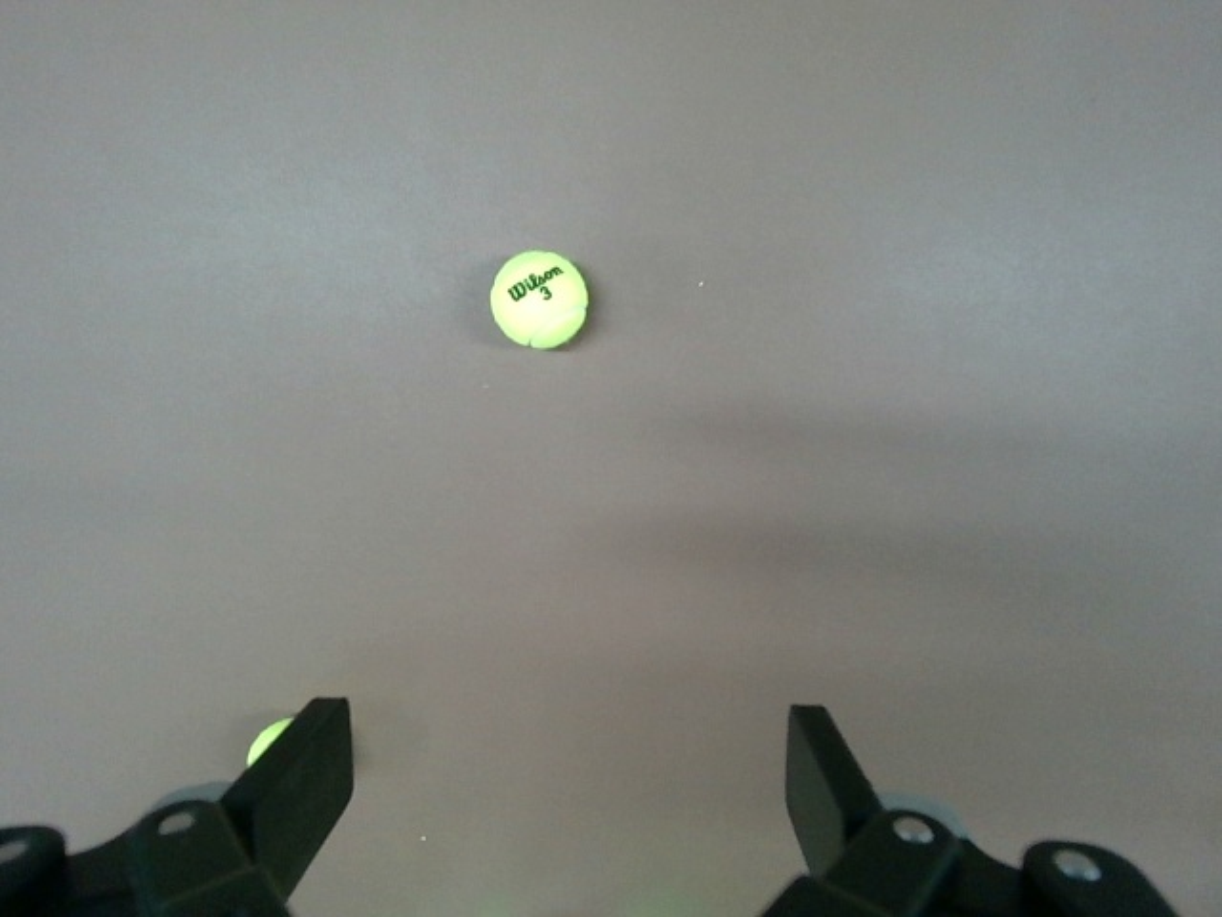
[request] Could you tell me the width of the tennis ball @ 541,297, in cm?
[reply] Around 6.6 cm
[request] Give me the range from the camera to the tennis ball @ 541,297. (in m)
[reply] Around 0.505 m
